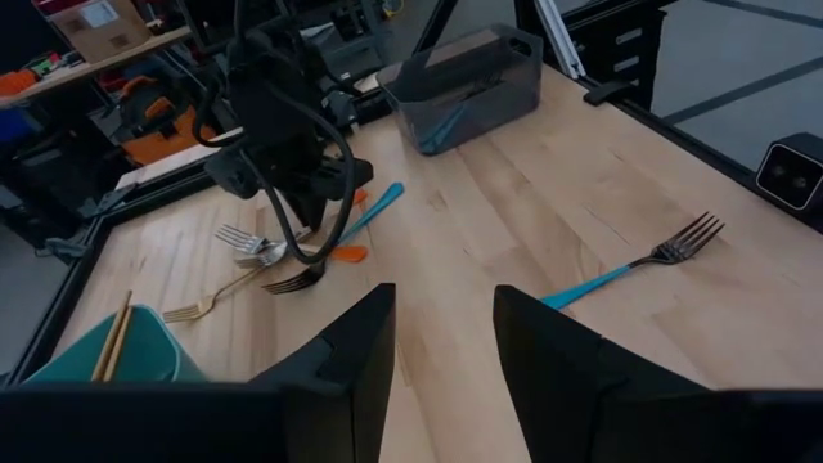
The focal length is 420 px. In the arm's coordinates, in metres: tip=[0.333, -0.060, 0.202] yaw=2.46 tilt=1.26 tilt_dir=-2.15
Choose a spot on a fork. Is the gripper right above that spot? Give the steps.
Fork: pixel (310, 275)
Where the gripper would land: below the picture
Offset right in the picture ~ -0.181 m
Offset up in the picture ~ 0.243 m
Picture right, in the arm's axes = (cos(yaw), sin(yaw)) = (cos(2.46), sin(2.46)) = (-0.777, 0.630)
Picture up, in the arm's axes = (-sin(yaw), cos(yaw)) = (-0.630, -0.777)
Move = offset right * picture right + offset up * picture up = -0.181 * (-0.777, 0.630) + 0.243 * (-0.630, -0.777) = (-0.012, -0.303) m
New position = tip + move = (0.333, -0.060) + (-0.012, -0.303) = (0.321, -0.363) m
Length of the move = sqrt((-0.012)**2 + (-0.303)**2) = 0.303 m
Lined up (within 0.02 m)? 0.303 >= 0.02, so no
